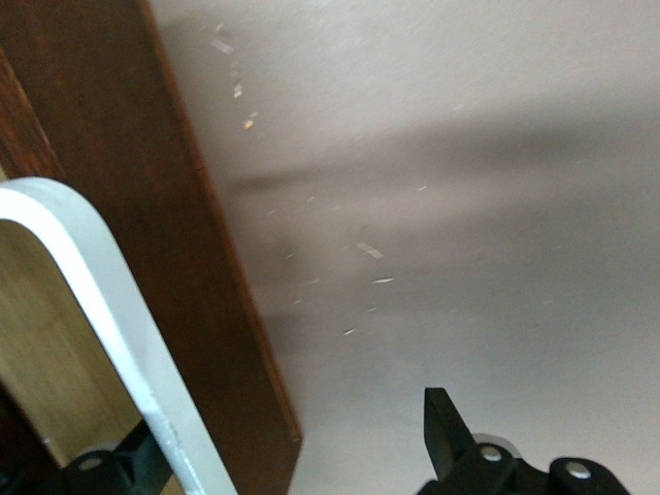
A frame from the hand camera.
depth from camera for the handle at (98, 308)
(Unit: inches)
4.0 inches.
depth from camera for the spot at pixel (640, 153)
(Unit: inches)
7.9 inches.
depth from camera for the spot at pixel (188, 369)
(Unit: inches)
8.0 inches.
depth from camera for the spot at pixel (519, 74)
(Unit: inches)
7.7 inches.
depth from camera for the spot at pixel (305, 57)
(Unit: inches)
8.3 inches.
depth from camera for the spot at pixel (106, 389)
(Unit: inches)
6.0 inches.
